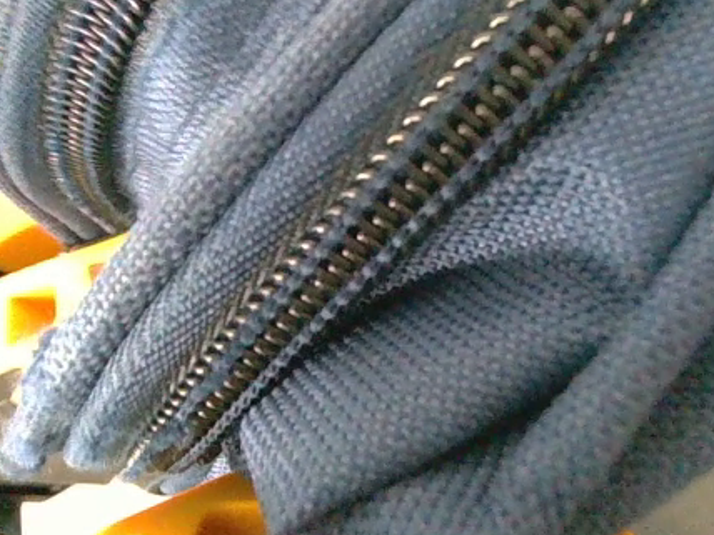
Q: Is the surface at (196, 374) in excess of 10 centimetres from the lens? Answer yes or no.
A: No
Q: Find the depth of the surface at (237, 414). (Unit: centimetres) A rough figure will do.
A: Roughly 7 centimetres from the viewpoint.
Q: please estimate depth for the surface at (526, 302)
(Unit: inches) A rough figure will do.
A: 2 inches, roughly.
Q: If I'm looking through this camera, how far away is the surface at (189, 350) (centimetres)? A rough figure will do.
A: Roughly 7 centimetres.
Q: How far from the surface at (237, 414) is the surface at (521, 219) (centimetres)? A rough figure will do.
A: Estimated: 4 centimetres.
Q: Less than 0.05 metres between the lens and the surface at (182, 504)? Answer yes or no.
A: No
